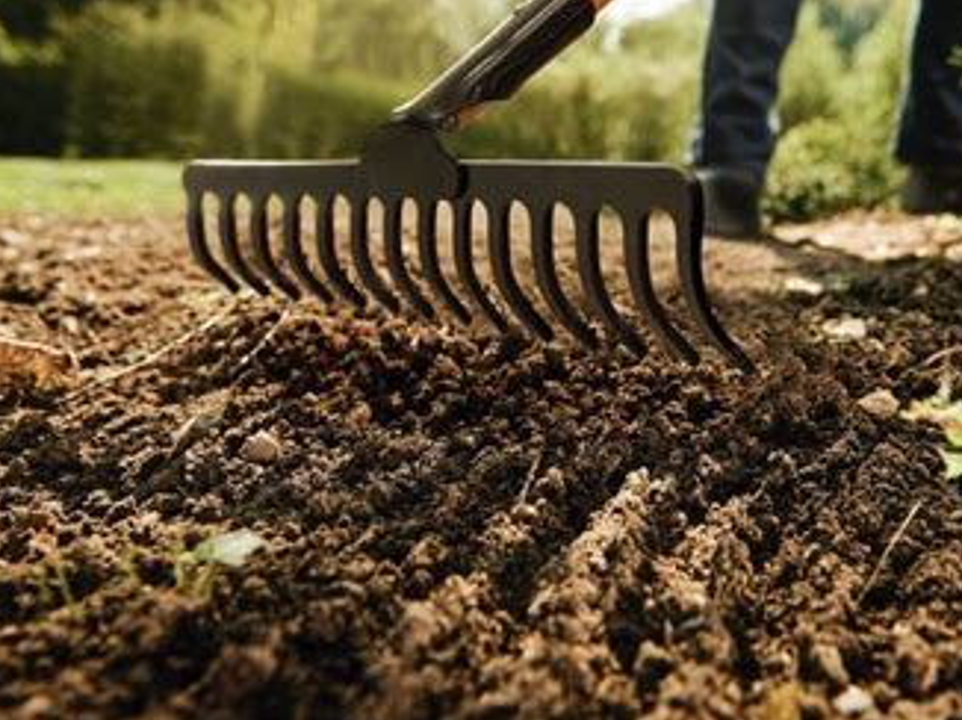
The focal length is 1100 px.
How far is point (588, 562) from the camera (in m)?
0.53
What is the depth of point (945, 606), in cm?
51.7
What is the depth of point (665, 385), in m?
0.69
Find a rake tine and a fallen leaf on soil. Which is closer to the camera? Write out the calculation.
Rake tine: at (700, 293), depth ~ 63.2 cm
Fallen leaf on soil: at (25, 361), depth ~ 75.0 cm
Depths: 63.2 < 75.0
Closer: rake tine
